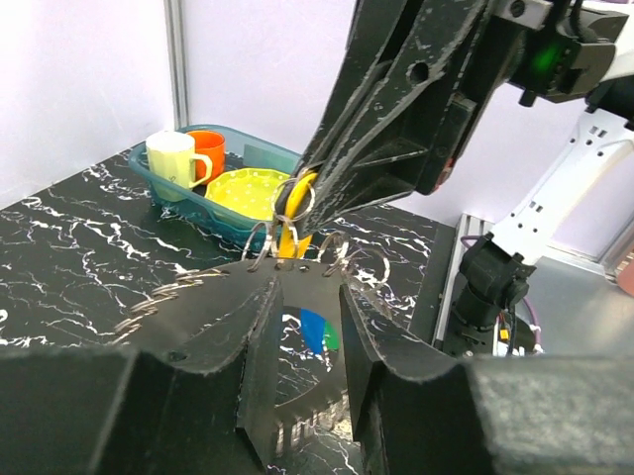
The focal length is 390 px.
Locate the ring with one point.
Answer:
(297, 427)

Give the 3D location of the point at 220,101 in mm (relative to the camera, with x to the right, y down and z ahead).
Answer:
(-237, -338, 930)

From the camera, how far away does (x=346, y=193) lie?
0.173 m

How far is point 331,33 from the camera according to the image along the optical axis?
0.753m

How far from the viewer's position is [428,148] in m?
0.187

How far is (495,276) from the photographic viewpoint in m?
0.508

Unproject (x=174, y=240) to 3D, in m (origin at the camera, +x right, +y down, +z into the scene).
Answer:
(-0.245, 0.000, 0.659)

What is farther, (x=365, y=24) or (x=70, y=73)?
(x=70, y=73)

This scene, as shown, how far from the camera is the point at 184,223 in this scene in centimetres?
69.8

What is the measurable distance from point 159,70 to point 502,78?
0.894 m

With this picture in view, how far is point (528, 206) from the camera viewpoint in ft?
1.588

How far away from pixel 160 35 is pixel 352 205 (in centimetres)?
88.1

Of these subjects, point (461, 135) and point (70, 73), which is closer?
point (461, 135)

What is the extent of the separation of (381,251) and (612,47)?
0.491 metres

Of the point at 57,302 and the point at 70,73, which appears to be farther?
the point at 70,73

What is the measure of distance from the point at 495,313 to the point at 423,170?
1.466ft

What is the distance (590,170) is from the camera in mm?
440

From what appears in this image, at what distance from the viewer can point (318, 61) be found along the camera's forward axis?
0.793 m
